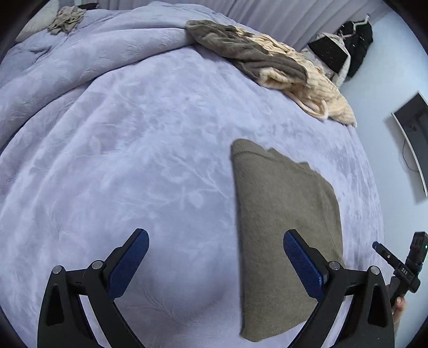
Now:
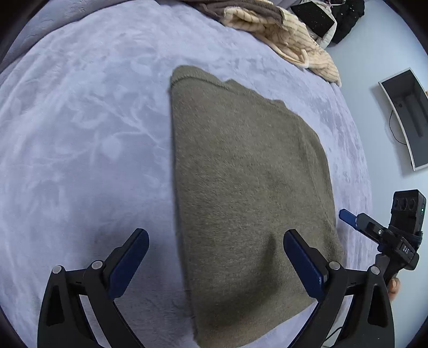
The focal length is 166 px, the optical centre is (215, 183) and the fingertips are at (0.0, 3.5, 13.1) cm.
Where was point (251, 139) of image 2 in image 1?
[286, 198]
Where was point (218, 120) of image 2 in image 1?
[267, 186]
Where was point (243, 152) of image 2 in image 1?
[282, 208]
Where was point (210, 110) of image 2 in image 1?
[262, 179]
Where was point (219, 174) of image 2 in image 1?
[271, 222]
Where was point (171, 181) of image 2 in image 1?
[236, 224]
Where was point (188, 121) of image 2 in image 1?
[251, 188]
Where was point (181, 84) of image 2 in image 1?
[242, 157]
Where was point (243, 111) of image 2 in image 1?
[281, 176]
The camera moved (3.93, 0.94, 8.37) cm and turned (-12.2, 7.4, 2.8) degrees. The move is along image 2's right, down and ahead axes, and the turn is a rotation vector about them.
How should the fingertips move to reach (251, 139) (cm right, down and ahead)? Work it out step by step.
Same point in image 1: (286, 198)
Lens distortion: too large to triangulate
Depth ~ 15.3 cm
Right of the camera ~ 3.4 cm
Down from the camera ~ -4.2 cm
Offset = (right, down, depth) - fingertips = (3.4, -4.2, 15.3) - (0.0, 3.5, 13.1) = (3.4, -7.7, 2.2) cm
Would the fingertips close on that exact spot? no
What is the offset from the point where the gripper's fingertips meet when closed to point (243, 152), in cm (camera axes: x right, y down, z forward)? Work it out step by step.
Same point in image 1: (282, 208)
Lens distortion: too large to triangulate
Depth ~ 14.1 cm
Right of the camera = (x - centre x) * depth / focal length = (243 - 215) * 14.1 / 166 = 2.4 cm
Down from the camera = (y - centre y) * depth / focal length = (152 - 183) * 14.1 / 166 = -2.6 cm
Offset = (right, down, depth) - fingertips = (2.4, -2.6, 14.1) - (0.0, 3.5, 13.1) = (2.4, -6.1, 1.0) cm
Would the fingertips close on that exact spot? no
